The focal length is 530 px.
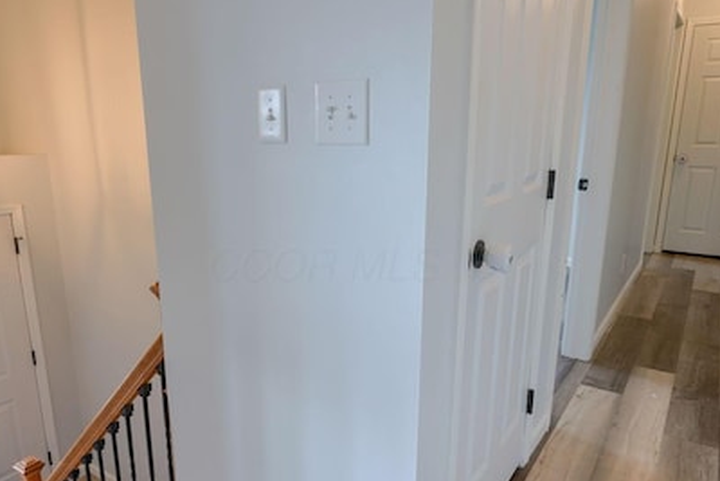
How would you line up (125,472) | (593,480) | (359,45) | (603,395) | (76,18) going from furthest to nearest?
(125,472) > (76,18) > (603,395) > (593,480) > (359,45)

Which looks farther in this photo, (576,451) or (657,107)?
(657,107)

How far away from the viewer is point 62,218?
3.60 meters

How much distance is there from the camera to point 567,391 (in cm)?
253

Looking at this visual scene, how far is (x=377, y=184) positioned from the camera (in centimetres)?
102

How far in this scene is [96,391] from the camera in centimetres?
378

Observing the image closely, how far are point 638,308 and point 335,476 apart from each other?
10.4 feet

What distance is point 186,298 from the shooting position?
4.43ft

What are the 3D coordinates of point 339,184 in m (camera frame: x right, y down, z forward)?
(-0.04, -0.11, 1.07)

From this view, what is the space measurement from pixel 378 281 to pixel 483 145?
15.9 inches

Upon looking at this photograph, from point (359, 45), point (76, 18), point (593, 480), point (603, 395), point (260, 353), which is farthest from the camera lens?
point (76, 18)

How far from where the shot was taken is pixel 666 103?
4.61m

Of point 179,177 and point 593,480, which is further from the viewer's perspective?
point 593,480

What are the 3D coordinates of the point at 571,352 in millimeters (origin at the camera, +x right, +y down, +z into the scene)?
(1119, 600, 2904)

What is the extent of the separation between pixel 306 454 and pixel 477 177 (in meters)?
0.75

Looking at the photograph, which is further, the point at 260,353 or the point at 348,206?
the point at 260,353

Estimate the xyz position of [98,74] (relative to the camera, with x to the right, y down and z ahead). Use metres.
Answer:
(-1.53, -0.96, 3.07)

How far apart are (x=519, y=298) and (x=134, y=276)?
2.50 meters

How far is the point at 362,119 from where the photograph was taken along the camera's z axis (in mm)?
1005

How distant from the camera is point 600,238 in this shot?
113 inches

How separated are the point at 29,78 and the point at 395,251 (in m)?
3.45

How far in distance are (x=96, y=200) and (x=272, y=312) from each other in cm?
261

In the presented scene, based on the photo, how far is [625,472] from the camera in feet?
6.36
